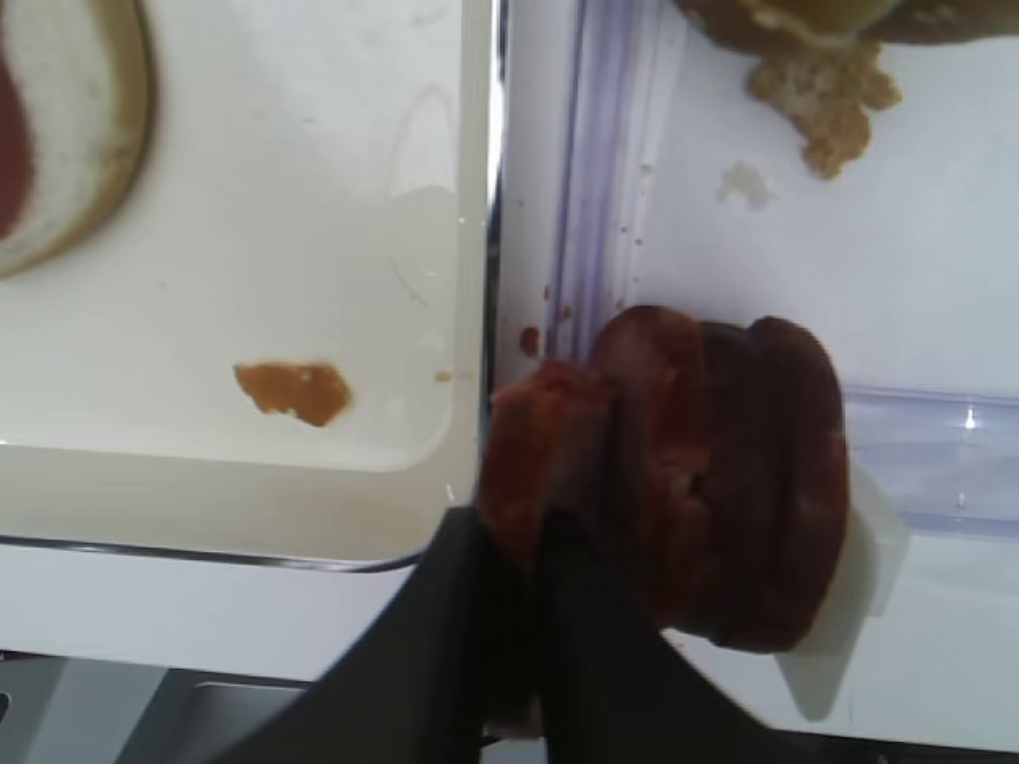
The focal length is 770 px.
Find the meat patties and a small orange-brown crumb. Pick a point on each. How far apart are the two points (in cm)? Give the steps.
Meat patties: at (725, 479), depth ≈ 11.9 cm
Small orange-brown crumb: at (293, 392), depth ≈ 17.9 cm
Difference in the image plane ≈ 8.4 cm
Depth difference = 17.9 - 11.9 = 6.0 cm
Distance = sqrt(difference in the image plane^2 + depth difference^2) = sqrt(8.4^2 + 6.0^2) = 10.3 cm
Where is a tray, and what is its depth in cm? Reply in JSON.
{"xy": [319, 190], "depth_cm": 16.1}
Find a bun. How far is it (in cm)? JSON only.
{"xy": [74, 144], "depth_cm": 14.7}
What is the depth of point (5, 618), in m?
0.216
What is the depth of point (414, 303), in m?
0.169
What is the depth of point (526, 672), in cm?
9.2
